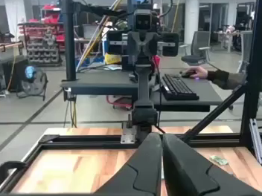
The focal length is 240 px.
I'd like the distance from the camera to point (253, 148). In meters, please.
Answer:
Approximately 0.684 m
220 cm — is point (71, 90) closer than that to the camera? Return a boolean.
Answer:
True
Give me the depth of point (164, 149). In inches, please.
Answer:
Approximately 3.5 in
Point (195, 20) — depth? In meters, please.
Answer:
Approximately 3.690 m
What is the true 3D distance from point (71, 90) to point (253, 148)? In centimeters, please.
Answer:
Approximately 73.7 cm
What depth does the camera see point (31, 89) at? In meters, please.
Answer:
Approximately 3.873 m
